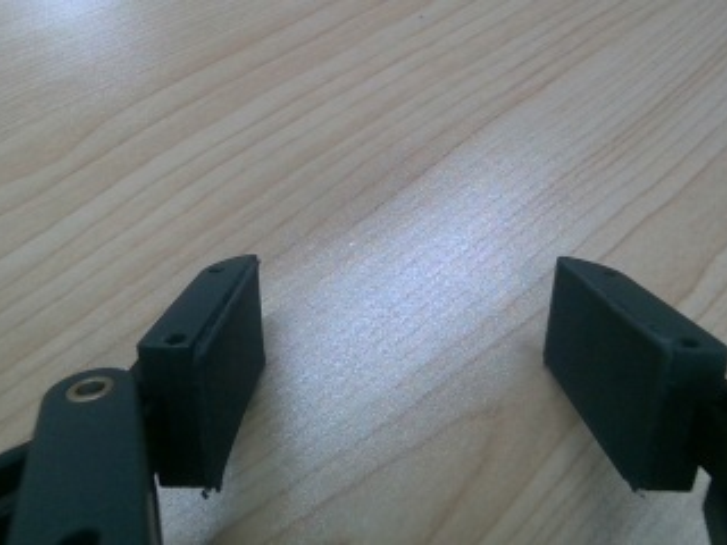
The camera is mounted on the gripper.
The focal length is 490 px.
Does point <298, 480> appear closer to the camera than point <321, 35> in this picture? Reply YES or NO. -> YES
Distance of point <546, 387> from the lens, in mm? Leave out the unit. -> 104
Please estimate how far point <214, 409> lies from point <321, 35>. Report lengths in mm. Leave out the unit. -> 133
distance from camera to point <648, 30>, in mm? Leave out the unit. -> 164
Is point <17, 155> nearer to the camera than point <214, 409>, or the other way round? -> point <214, 409>
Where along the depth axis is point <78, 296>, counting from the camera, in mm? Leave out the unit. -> 114
